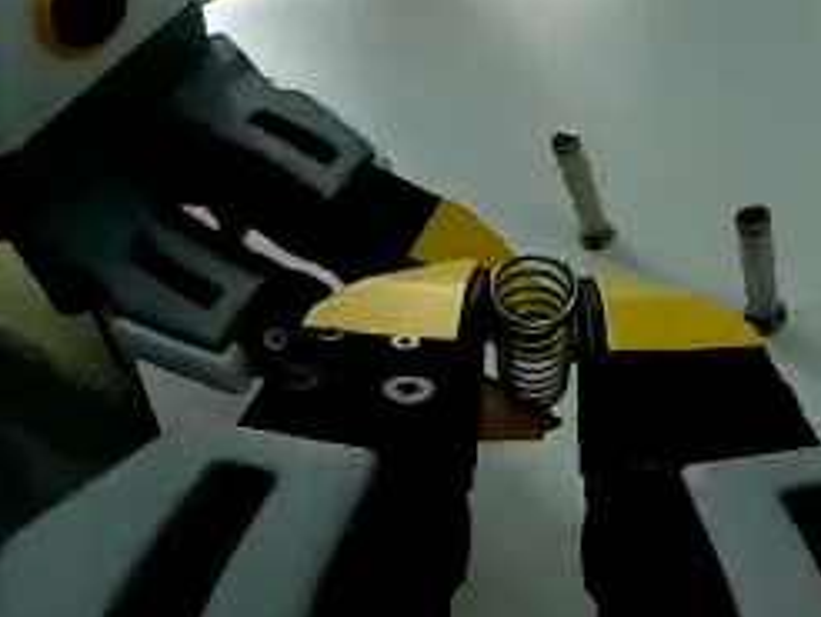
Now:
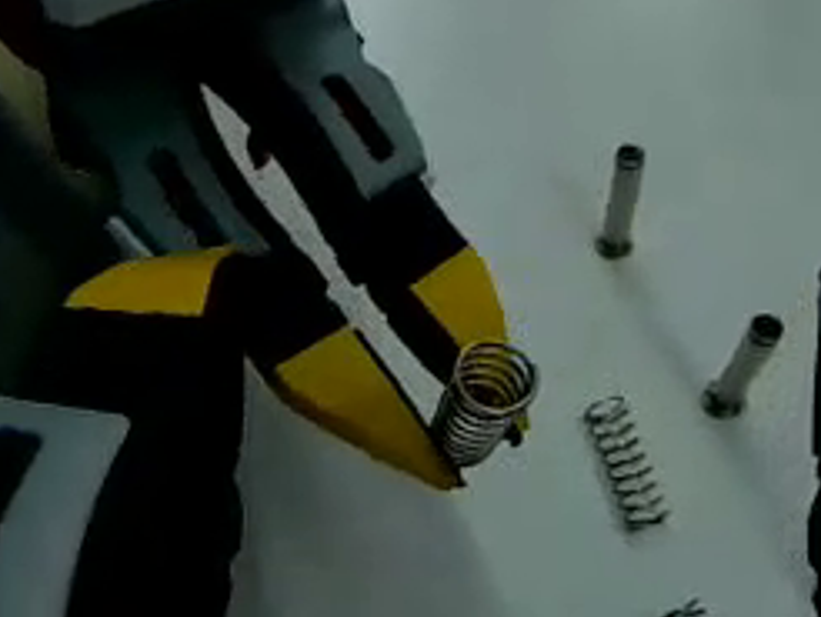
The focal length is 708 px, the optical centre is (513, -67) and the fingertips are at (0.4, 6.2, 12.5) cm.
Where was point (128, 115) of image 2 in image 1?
[91, 219]
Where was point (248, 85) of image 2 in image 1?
[188, 157]
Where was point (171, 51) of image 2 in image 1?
[103, 143]
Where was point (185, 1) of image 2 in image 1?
[96, 93]
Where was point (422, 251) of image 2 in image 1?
[404, 221]
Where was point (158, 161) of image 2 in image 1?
[135, 251]
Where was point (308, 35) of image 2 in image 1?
[219, 87]
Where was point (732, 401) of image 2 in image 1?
[772, 313]
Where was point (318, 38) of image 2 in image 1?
[229, 87]
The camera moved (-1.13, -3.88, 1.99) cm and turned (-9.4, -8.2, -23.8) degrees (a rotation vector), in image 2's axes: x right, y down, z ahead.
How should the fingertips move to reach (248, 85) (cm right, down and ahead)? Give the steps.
In image 1: (188, 157)
Lens distortion: significant, but it mostly cancels in the depth
Corrected for the turn = (188, 157) rotated by (9.4, 8.2, 23.8) degrees = (273, -88)
Shift in y = -88 - 85 = -173 px
Pixels from centre = -88 - (-67) = -21 px
Depth = (focal length * move down - pixels from centre * move ahead) / shift = (708 * (-3.88) - (-21) * 1.99) / (-173) = (-2747.04 - (-41.79)) / (-173) = -2705.25 / (-173) = 15.6 cm
Right of the camera: about -6.3 cm
Down from the camera: about 3.6 cm
From the fingertips = (right, down, depth) - fingertips = (-6.3, 3.6, 15.6) - (0.4, 6.2, 12.5) = (-6.7, -2.6, 3.1) cm
Between the fingers? no
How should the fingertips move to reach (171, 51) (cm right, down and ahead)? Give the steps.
In image 1: (103, 143)
Lens distortion: significant, but it mostly cancels in the depth
Corrected for the turn = (103, 143) rotated by (9.4, 8.2, 23.8) degrees = (210, -132)
Shift in y = -132 - 51 = -183 px
Pixels from centre = -132 - (-67) = -65 px
Depth = (focal length * move down - pixels from centre * move ahead) / shift = (708 * (-3.88) - (-65) * 1.99) / (-183) = (-2747.04 - (-129.35)) / (-183) = -2617.69 / (-183) = 14.3 cm
Right of the camera: about -7.6 cm
Down from the camera: about 2.6 cm
From the fingertips = (right, down, depth) - fingertips = (-7.6, 2.6, 14.3) - (0.4, 6.2, 12.5) = (-8.0, -3.6, 1.8) cm
Between the fingers? no
